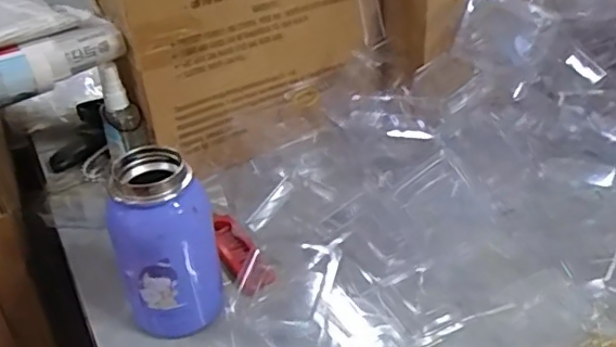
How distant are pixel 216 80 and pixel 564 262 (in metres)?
0.374

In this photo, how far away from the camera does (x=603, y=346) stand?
47.4 centimetres

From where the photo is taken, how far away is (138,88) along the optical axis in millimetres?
621

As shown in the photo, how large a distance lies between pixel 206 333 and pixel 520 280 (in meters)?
0.261

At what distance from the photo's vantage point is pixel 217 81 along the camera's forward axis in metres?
0.652

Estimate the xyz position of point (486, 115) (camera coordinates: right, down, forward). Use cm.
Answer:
(18.2, -5.9, 64.1)

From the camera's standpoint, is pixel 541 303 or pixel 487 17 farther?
pixel 487 17

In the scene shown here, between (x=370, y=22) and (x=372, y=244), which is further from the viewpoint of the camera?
(x=370, y=22)

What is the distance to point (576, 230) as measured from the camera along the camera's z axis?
55.1 centimetres

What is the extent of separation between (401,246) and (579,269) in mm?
149

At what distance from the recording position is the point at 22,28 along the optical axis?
0.582 meters

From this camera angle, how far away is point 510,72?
2.039 ft

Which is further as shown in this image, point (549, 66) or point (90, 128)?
point (90, 128)

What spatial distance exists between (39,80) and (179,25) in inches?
5.36

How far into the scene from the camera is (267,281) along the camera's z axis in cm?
52.6

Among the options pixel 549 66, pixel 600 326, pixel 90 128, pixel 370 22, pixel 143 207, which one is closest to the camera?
pixel 143 207

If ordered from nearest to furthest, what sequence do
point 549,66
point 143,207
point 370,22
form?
1. point 143,207
2. point 549,66
3. point 370,22

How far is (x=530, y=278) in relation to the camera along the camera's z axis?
1.732ft

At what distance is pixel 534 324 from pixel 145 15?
43.0 cm

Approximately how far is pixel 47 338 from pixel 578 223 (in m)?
0.615

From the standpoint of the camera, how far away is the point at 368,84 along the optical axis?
0.731 metres

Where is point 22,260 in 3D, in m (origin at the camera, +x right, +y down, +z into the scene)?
(-0.318, 0.097, 0.711)

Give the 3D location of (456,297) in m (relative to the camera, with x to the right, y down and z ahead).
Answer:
(0.120, 0.101, 0.514)
